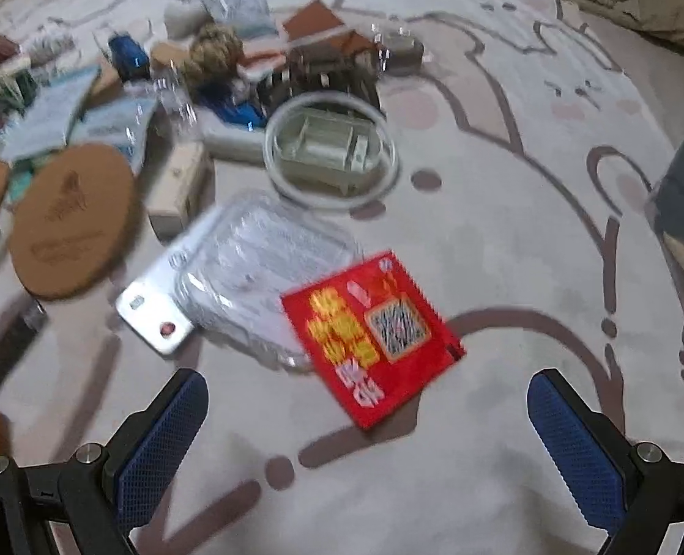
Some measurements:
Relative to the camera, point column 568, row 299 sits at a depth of 19 cm.
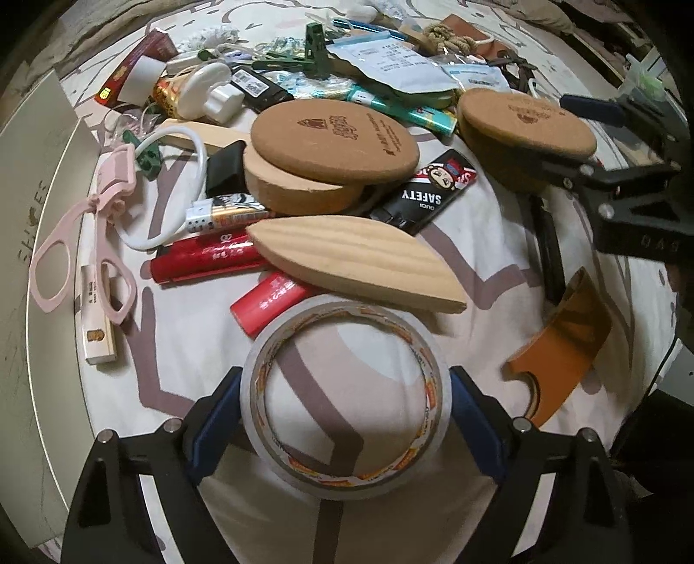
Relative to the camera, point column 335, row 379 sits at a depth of 12 cm.
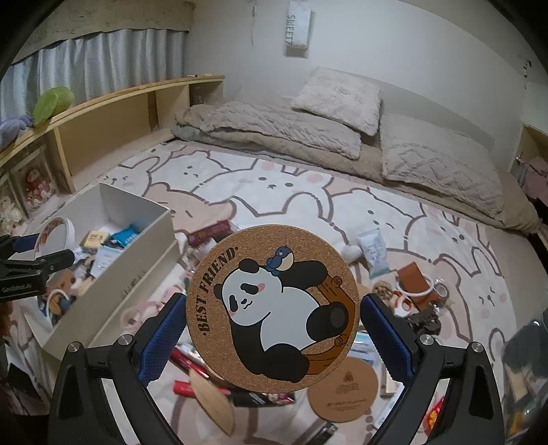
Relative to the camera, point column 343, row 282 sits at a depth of 11 cm.
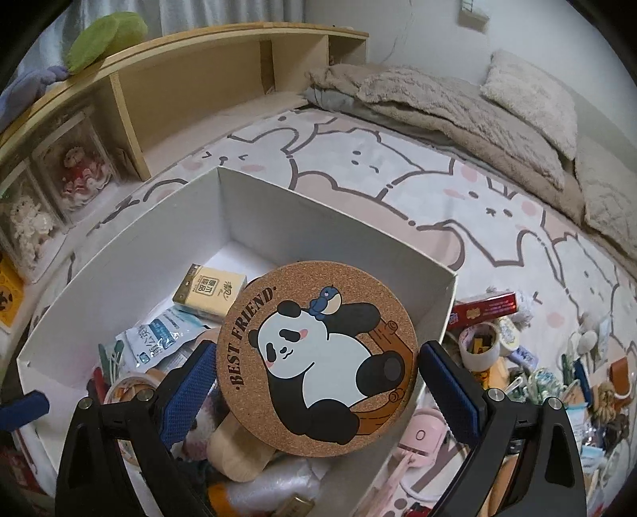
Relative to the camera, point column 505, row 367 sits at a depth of 20 cm.
